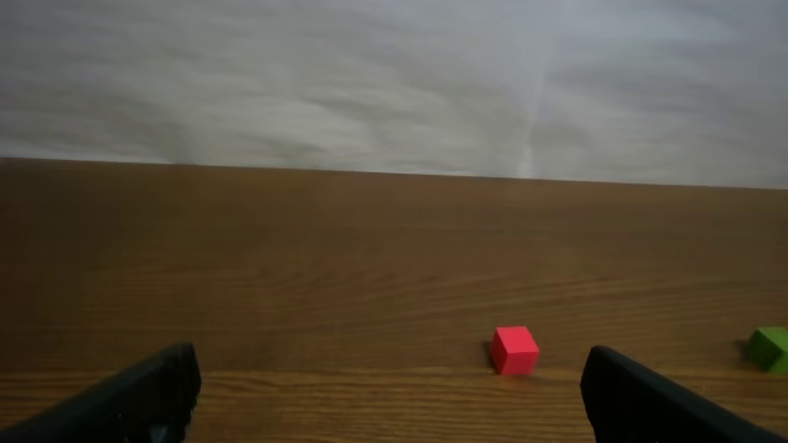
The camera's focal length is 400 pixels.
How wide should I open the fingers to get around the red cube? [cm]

3.6 cm

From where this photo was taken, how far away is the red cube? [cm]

29.9 cm

